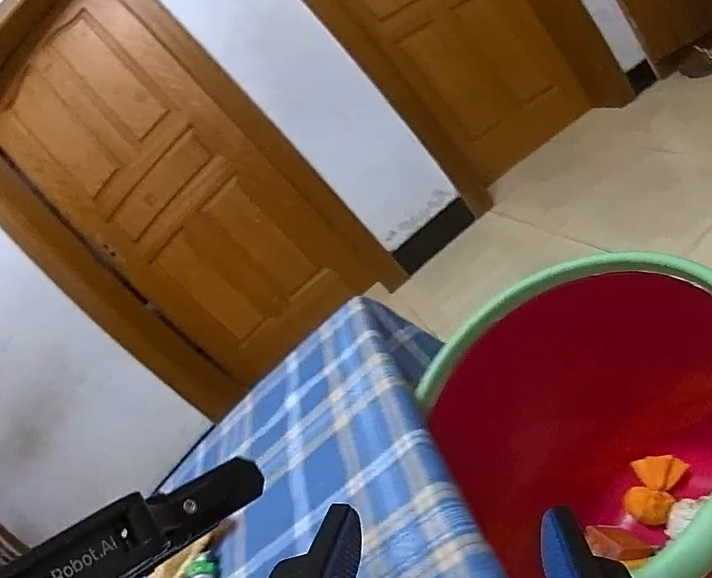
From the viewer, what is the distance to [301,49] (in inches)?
63.35

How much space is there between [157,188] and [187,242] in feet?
0.875

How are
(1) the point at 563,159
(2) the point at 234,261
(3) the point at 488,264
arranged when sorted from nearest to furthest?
1. (3) the point at 488,264
2. (1) the point at 563,159
3. (2) the point at 234,261

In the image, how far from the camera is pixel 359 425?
31.8cm

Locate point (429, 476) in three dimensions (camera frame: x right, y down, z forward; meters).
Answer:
(0.036, 0.095, 0.234)

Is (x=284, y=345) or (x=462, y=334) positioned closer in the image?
(x=462, y=334)

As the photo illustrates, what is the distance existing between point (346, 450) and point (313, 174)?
1.540 meters

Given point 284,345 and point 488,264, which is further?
point 284,345

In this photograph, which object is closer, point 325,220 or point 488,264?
point 488,264

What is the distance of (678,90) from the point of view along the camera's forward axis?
1.645 meters

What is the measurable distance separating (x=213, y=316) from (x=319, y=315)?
1.550 ft

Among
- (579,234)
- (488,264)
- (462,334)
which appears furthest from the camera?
(488,264)

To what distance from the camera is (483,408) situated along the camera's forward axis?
34.9 centimetres

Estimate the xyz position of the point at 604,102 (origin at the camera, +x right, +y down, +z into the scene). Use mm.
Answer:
(1081, -926, 1967)

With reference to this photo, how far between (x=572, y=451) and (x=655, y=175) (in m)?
1.278

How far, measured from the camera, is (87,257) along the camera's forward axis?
182.7cm

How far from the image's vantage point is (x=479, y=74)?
1948mm

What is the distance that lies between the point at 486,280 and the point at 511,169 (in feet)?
2.720

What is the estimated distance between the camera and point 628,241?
45.59 inches

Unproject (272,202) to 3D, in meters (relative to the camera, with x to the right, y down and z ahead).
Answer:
(-0.342, -0.355, 1.959)

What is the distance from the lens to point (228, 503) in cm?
16.8

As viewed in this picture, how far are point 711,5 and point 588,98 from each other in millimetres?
924

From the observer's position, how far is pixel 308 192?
177.1 cm
